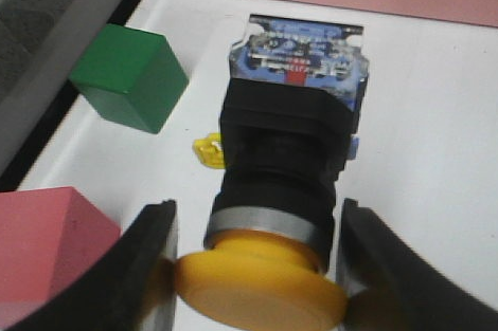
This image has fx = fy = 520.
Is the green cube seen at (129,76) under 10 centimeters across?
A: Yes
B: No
A
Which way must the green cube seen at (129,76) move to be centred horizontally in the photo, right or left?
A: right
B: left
A
